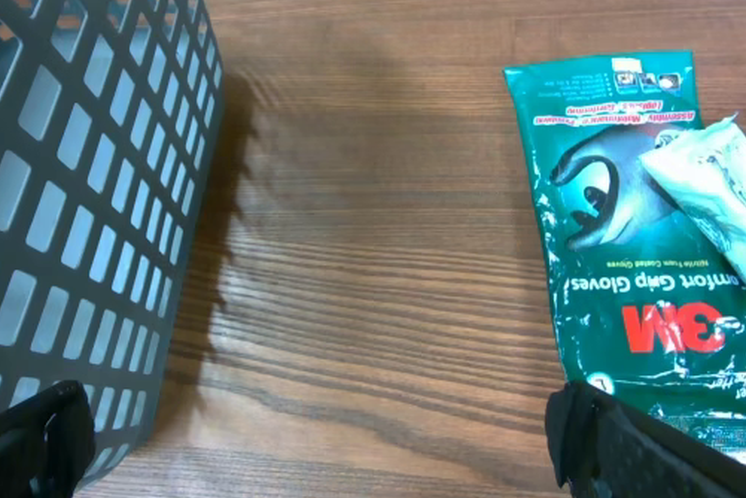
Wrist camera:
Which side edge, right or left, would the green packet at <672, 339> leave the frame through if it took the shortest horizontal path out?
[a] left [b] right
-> [b] right
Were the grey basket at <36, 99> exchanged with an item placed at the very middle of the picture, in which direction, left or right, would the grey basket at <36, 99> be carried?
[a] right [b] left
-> [a] right
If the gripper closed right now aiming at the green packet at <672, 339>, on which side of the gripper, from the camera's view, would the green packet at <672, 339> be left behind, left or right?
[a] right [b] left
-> [a] right
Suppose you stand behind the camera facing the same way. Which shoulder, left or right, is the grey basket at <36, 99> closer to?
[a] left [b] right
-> [a] left
